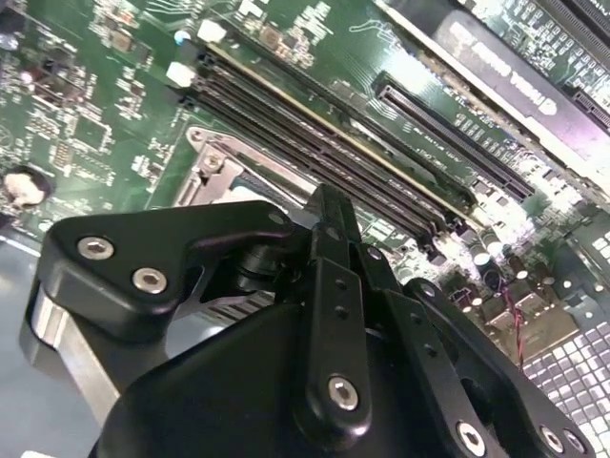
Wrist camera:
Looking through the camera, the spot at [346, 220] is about 0.14m away.
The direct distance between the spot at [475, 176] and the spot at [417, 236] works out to 0.04m.
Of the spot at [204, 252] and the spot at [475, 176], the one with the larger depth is the spot at [475, 176].
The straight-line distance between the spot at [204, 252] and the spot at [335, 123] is 0.11m.
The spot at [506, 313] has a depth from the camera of 0.22m.
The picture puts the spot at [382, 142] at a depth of 0.18m.
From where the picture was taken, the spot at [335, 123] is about 0.17m away.
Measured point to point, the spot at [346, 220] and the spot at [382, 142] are 0.06m apart.
